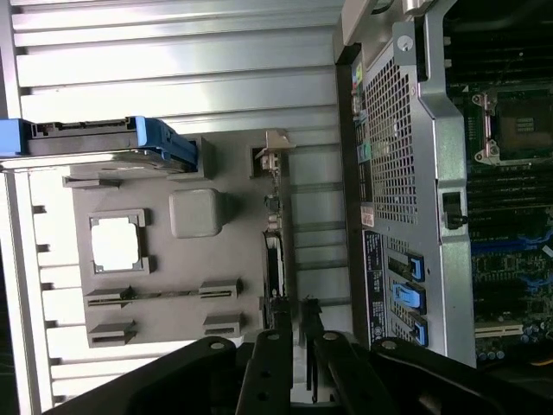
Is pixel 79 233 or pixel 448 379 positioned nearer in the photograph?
pixel 448 379

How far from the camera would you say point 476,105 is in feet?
1.067

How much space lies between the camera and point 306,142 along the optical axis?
13.47 inches

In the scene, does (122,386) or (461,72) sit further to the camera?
(461,72)

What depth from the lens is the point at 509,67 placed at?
1.062 feet

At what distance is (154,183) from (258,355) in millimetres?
279

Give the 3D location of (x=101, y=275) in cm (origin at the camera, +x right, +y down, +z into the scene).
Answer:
(-16.9, 6.2, 32.8)

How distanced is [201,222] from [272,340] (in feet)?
0.364

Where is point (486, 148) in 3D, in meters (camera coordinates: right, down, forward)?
(0.203, -0.061, 0.324)

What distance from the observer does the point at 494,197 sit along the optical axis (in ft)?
1.078

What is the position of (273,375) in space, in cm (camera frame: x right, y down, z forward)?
(-0.1, 4.0, 8.3)

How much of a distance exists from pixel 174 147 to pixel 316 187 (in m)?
0.157

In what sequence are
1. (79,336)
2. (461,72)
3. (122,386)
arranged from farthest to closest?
(79,336) → (461,72) → (122,386)

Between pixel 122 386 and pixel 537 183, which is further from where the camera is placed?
pixel 537 183

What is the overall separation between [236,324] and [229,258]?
0.063 metres

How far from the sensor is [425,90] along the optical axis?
0.631 feet

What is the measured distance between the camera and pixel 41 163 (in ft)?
0.626

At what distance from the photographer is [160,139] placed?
193 mm

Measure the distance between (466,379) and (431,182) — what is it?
4.83 inches

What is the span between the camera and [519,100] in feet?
1.065

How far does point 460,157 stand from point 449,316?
0.085 meters

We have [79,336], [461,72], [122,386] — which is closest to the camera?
[122,386]

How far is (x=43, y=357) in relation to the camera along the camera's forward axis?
353 millimetres
